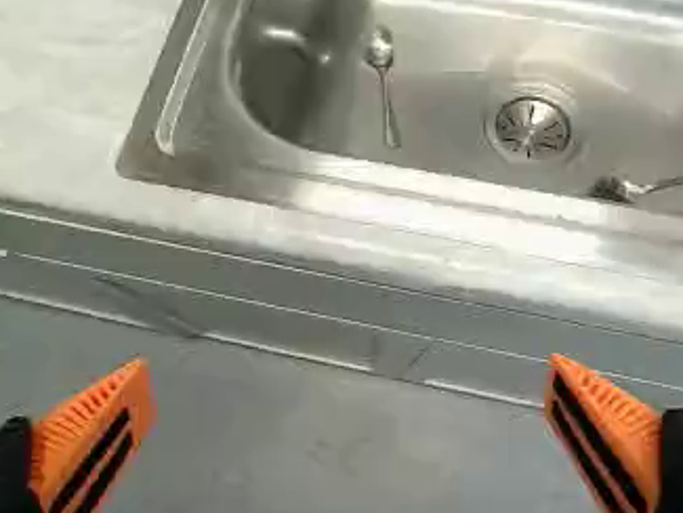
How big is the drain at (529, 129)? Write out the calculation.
Physical size ≈ 9.5 cm
Edge pixels: (488, 129), (570, 129)
Apparent size = 570 - 488 = 82 px
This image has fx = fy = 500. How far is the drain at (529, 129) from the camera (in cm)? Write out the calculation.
Distance = focal length * physical size / apparent size = 500 * 9.5 / 82 = 57.9 cm
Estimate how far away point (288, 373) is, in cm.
116.3
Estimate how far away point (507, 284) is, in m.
0.298
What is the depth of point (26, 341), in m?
1.201
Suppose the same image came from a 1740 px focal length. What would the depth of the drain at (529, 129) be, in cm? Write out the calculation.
Distance = focal length * physical size / apparent size = 1740 * 9.5 / 82 = 201.6 cm
